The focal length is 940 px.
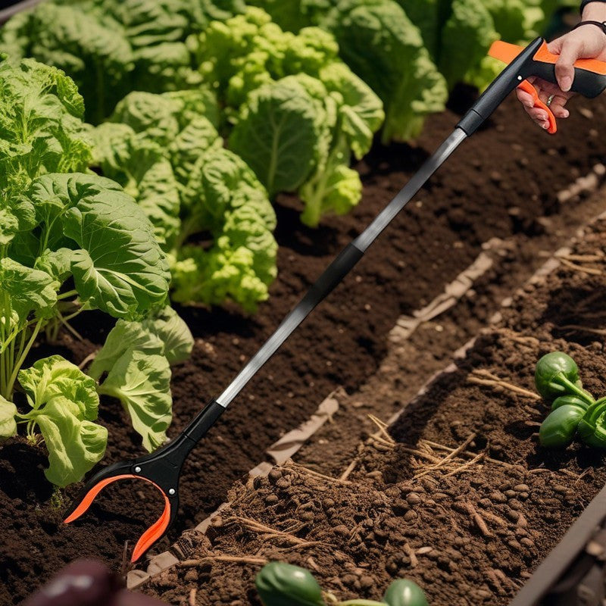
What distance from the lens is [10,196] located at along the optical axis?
10.5 feet

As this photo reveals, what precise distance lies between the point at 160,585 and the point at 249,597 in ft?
1.29

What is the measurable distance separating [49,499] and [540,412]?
72.2 inches

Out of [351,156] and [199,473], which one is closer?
[199,473]

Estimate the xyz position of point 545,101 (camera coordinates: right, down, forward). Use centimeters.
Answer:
(96, -80, 372)

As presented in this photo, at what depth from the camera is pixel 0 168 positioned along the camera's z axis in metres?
3.26

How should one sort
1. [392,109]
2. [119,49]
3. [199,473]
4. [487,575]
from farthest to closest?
[392,109] > [119,49] > [199,473] > [487,575]

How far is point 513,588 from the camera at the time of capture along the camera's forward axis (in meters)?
2.91

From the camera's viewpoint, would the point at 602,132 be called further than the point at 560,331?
Yes

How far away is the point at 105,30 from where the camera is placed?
14.4 ft

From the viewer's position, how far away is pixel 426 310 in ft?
15.2

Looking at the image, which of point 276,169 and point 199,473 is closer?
point 199,473

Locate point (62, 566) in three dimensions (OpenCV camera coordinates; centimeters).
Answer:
(-81, 88, 315)

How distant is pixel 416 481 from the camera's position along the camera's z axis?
339cm

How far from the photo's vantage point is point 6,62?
356 centimetres

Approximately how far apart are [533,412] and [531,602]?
1232 mm

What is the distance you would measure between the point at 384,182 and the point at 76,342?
1.99 metres

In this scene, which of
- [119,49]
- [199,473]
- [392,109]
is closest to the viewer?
[199,473]

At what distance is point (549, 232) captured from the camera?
5.05 metres

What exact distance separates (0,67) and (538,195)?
9.61 feet

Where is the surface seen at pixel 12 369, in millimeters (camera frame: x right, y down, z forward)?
(-1079, 246, 3490)

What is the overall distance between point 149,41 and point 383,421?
2.13 m

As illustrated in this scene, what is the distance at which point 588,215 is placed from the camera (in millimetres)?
5137
